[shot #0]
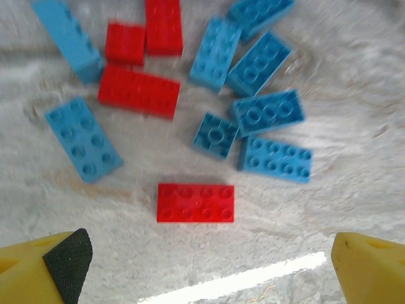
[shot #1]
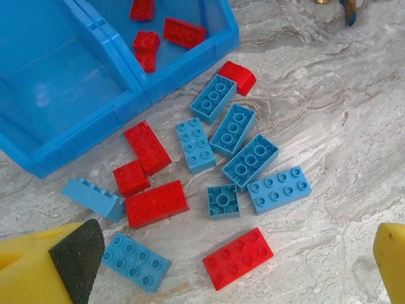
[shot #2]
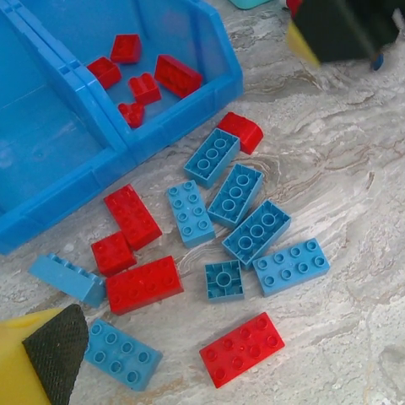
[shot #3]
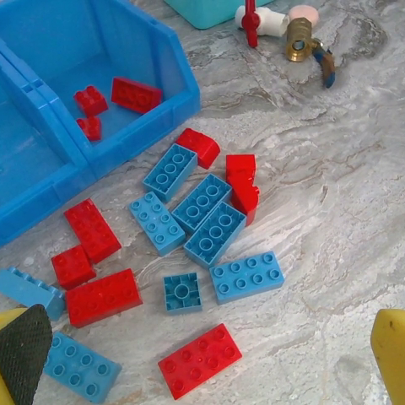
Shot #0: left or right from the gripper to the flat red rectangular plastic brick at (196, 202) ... Left
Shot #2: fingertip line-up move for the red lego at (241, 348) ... 0.0 centimeters left / 14.9 centimeters down
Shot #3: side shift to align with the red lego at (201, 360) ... 0.4 centimeters left
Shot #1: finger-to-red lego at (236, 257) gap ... 19.7 centimeters
